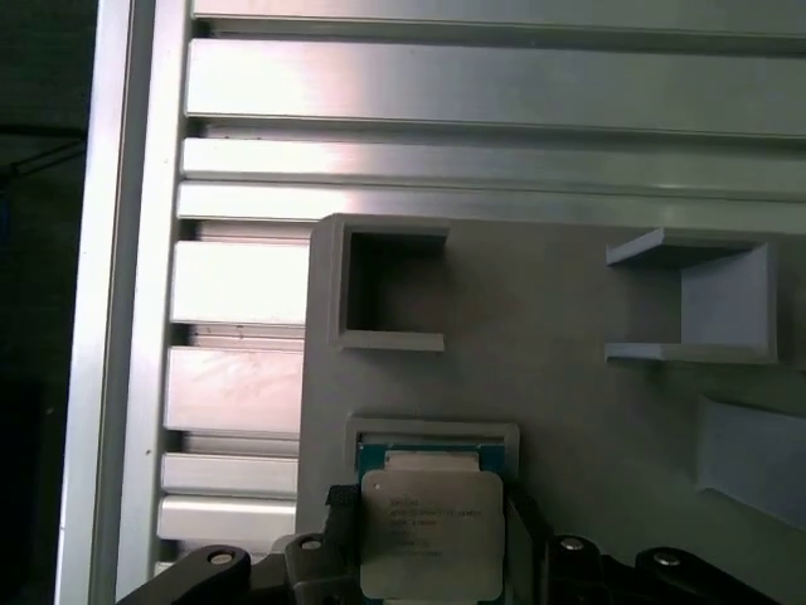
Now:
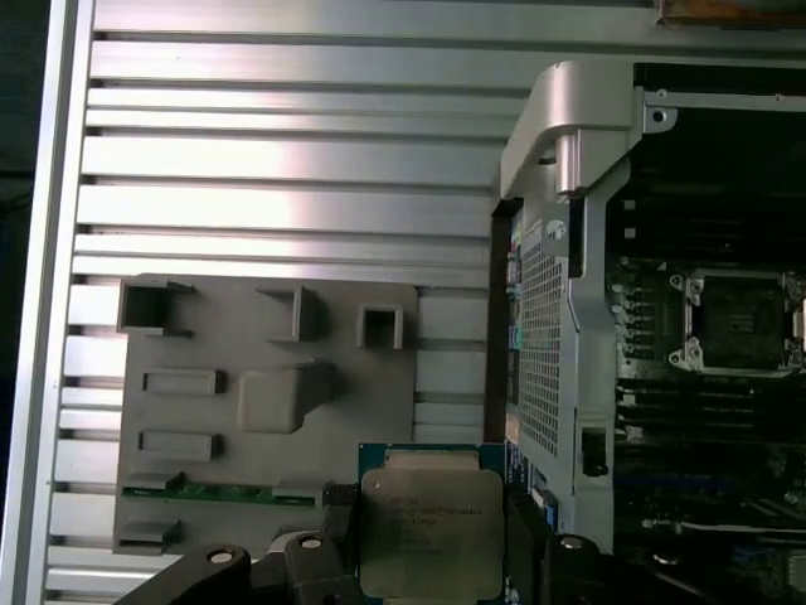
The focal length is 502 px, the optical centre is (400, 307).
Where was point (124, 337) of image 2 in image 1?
[283, 348]
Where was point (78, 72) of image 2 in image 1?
out of view
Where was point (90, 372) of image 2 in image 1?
[215, 422]
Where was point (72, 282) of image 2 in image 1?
[177, 236]
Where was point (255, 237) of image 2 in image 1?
[551, 145]
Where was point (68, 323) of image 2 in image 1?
[167, 320]
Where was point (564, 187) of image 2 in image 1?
out of view
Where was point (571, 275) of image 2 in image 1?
out of view
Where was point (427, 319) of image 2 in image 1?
out of view
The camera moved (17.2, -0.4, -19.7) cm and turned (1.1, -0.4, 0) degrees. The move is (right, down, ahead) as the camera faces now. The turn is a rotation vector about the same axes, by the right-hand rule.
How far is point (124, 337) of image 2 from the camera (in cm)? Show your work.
In image 1: (283, 348)
Lens distortion: small
Corrected for the turn = (283, 348) rotated by (-1.1, 0.4, 0) degrees = (286, 358)
Disparity in x = 286 - 124 = 162 px
Pixels from centre = 286 - 400 = -114 px
Depth = (focal length * move right - pixels from centre * move ahead) / disparity = (502 * 17.2 - (-114) * (-19.7)) / 162 = (8634.4 - 2245.8) / 162 = 6388.6 / 162 = 39.4 cm
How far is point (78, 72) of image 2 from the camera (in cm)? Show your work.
In image 1: out of view, so can't triangulate
Estimated depth ≈ 40.1 cm
